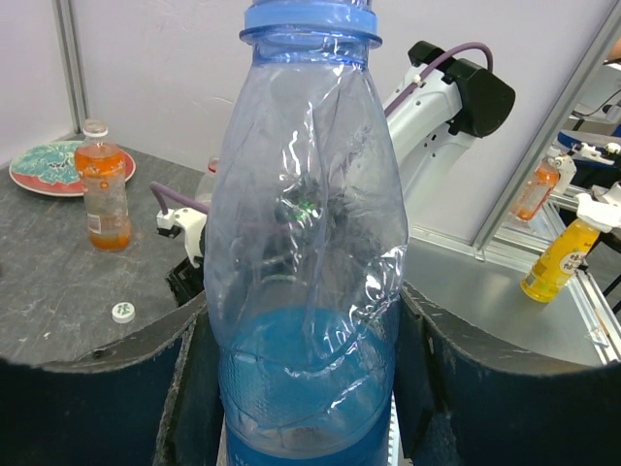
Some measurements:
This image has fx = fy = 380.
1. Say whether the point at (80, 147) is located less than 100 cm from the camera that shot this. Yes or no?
yes
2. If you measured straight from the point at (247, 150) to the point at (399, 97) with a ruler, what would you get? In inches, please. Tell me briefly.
distance from the point at (247, 150) to the point at (399, 97) is roughly 15.1 in
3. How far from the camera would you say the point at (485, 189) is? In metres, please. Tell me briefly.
Looking through the camera, the point at (485, 189) is about 0.823 m away.
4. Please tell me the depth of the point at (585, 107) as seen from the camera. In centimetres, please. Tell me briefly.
The point at (585, 107) sits 87.5 cm from the camera.
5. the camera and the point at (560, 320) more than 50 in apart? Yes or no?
no
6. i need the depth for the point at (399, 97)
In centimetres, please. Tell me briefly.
The depth of the point at (399, 97) is 42.5 cm.
